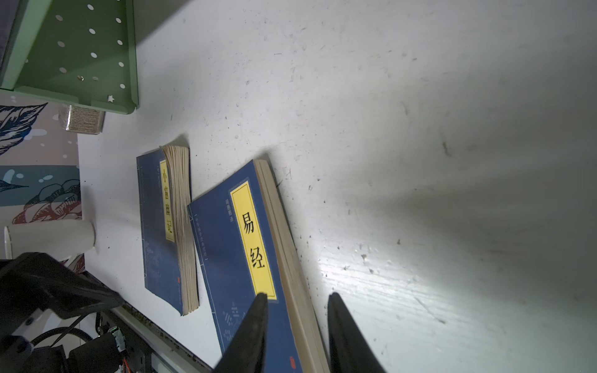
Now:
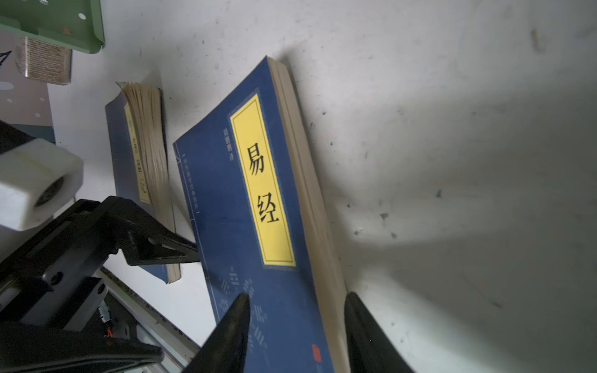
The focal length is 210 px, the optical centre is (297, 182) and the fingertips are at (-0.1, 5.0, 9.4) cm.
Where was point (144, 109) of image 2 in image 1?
[177, 165]
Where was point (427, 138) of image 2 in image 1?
[388, 203]
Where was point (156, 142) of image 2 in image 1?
[184, 191]
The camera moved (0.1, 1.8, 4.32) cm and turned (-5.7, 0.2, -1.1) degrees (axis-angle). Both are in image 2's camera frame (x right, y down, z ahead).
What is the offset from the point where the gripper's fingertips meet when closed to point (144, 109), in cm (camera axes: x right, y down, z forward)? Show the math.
In image 1: (177, 165)
Lens distortion: small, but non-square pixels can throw off triangulation
Depth by eye ≈ 19.3 cm
Right of the camera ≈ -14.1 cm
Down from the camera ≈ -6.3 cm
Offset = (right, down, depth) - fingertips = (-14.1, -6.3, 19.3) - (-0.1, 5.0, 9.4) = (-14.0, -11.3, 9.9) cm
Would closing now pinch that exact spot? no
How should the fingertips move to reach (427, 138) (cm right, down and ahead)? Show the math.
In image 1: (388, 203)
Lens distortion: small, but non-square pixels can throw off triangulation
Depth by eye ≈ 9.2 cm
Right of the camera = (x - centre x) * depth / focal length = (427 - 297) * 9.2 / 210 = 5.7 cm
Down from the camera = (y - centre y) * depth / focal length = (138 - 182) * 9.2 / 210 = -1.9 cm
Offset = (right, down, depth) - fingertips = (5.7, -1.9, 9.2) - (-0.1, 5.0, 9.4) = (5.8, -6.9, -0.2) cm
Would closing now pinch that exact spot? no
